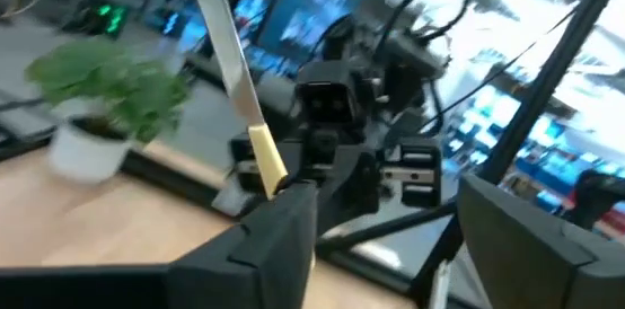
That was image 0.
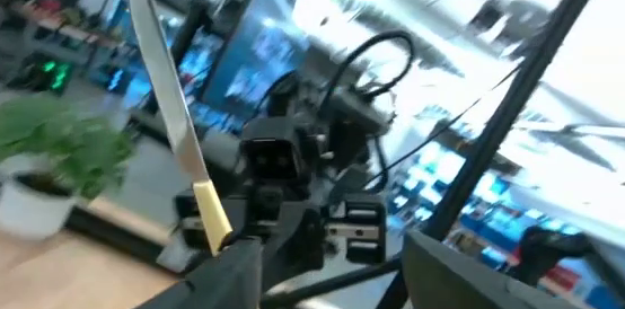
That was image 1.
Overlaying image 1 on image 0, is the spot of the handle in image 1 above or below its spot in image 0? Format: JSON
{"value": "below"}
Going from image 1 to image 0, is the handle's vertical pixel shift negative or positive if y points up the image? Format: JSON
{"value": "positive"}
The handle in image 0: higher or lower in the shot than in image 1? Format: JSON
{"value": "higher"}
